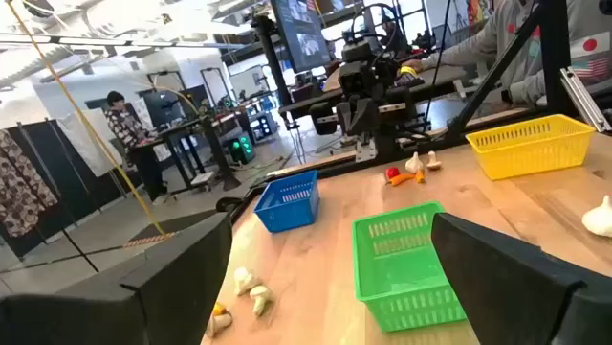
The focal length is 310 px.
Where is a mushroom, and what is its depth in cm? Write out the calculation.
Position in the image: (260, 293)
Opposite edges: (259, 286), (264, 309)
Span in pixels = sqrt((264 - 259)^2 + (309 - 286)^2) = 24 px
True span ≈ 2.9 cm
Depth = focal length * true span / span in pixels = 310 * 2.9 / 24 = 37.5 cm
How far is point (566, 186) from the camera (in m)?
0.43
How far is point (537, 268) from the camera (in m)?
0.07
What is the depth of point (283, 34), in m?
1.26
